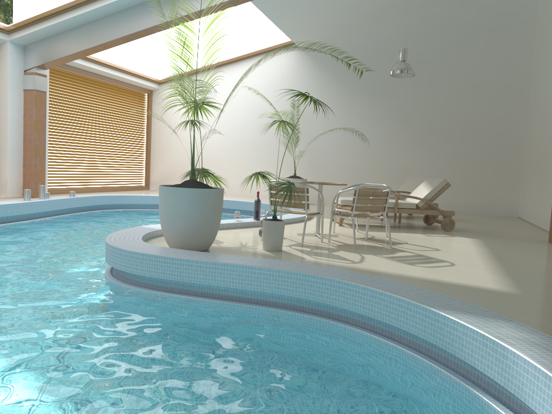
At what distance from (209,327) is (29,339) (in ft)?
3.71

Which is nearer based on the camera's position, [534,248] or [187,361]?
[187,361]

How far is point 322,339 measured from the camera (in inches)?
127

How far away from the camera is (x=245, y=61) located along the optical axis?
1341 cm

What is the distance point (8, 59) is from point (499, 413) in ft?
33.3

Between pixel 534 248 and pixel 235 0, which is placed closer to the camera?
pixel 534 248

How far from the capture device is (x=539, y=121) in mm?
9913

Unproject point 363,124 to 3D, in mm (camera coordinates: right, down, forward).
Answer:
(2274, -2161, 12487)

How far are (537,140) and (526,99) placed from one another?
1763 mm

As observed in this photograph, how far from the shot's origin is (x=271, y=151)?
43.7 ft

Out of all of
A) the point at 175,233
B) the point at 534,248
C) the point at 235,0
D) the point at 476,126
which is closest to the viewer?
the point at 175,233

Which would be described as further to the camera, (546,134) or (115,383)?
(546,134)

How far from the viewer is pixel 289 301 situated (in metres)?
3.91

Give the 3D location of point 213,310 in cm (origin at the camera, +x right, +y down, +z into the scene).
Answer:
(-49, 81, 375)

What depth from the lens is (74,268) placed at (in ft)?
16.1

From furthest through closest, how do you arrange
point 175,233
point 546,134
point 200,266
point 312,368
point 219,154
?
1. point 219,154
2. point 546,134
3. point 175,233
4. point 200,266
5. point 312,368

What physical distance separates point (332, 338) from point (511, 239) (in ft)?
16.5

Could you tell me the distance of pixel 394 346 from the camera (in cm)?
317

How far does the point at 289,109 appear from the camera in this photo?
1308 centimetres

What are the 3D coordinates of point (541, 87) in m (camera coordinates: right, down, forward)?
(5.57, -2.52, 10.03)

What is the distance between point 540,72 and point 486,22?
2.07 meters

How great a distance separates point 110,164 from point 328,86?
6288 millimetres

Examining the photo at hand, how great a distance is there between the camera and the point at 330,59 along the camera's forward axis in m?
12.7
